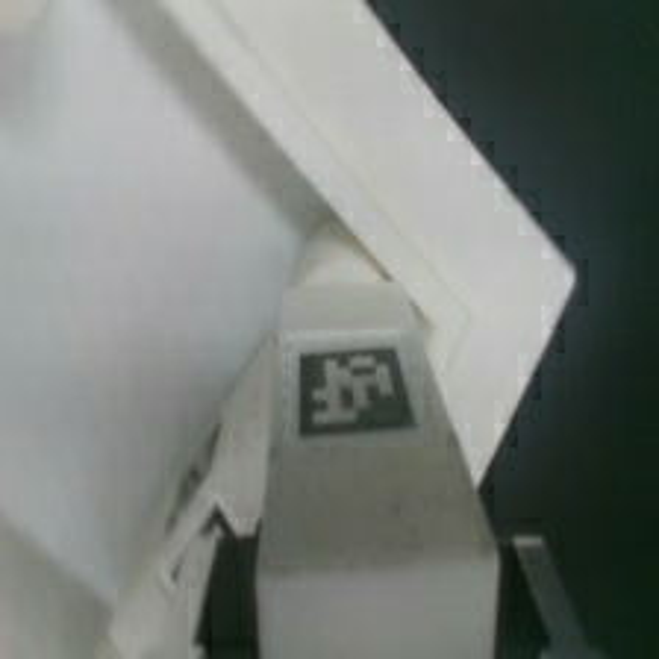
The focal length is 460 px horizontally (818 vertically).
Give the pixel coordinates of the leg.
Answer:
[360,442]

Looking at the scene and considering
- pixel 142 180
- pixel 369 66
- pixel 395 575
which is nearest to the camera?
pixel 395 575

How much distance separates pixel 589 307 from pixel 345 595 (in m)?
0.128

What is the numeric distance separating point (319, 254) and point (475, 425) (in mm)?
52

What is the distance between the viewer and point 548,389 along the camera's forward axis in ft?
0.531

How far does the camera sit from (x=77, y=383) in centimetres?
15.4

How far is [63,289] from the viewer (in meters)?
0.149

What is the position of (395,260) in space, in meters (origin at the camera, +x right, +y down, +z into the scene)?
(0.016, -0.009, 0.121)

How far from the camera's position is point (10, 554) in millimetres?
171

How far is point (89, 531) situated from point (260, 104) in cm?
11.1

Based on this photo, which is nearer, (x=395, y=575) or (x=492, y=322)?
(x=395, y=575)

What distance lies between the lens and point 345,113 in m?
0.114

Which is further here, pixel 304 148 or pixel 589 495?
pixel 589 495

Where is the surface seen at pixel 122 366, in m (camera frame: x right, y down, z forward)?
(-0.069, 0.008, 0.153)

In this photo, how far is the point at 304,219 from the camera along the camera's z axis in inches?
5.66

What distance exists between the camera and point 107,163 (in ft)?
0.463

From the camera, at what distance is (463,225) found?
12.0cm

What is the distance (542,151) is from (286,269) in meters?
0.083
